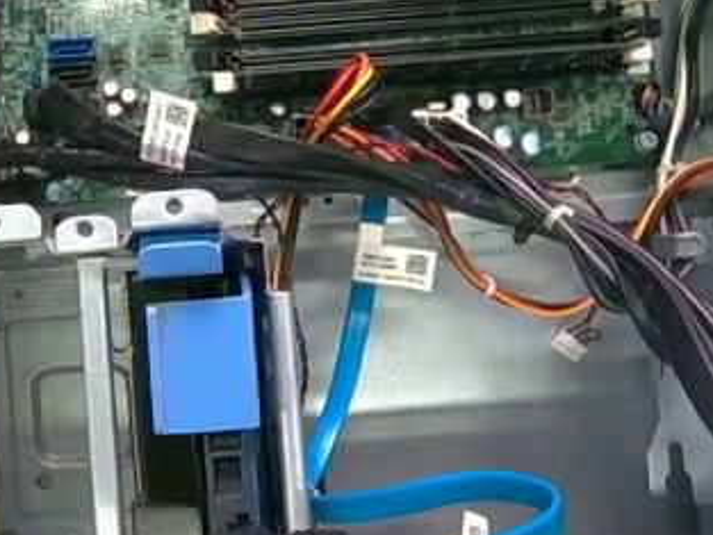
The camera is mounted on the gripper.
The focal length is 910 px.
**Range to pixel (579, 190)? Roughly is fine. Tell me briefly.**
About 31 centimeters from the camera.

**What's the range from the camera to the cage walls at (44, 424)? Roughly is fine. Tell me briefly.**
Close to 32 centimeters.

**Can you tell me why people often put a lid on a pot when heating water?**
A lid keeps heat in, so the water boils faster.

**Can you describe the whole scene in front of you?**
I'm looking into an open computer case with a green circuit board along the top. Bundles of black and coloured wires run across the middle, and a flat blue cable runs down and curves at the bottom. On the left there is a metal frame with a blue plastic piece in it.

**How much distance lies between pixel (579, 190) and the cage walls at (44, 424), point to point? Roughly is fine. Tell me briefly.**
Roughly 20 centimeters.

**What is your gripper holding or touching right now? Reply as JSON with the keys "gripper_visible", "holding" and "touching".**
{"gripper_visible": false, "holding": null, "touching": null}

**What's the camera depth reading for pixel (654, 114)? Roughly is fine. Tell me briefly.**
I'd say 33 centimeters.

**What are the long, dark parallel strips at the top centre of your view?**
They are memory slots on a circuit board.

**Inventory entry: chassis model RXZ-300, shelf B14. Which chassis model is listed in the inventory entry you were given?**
Model RXZ-300

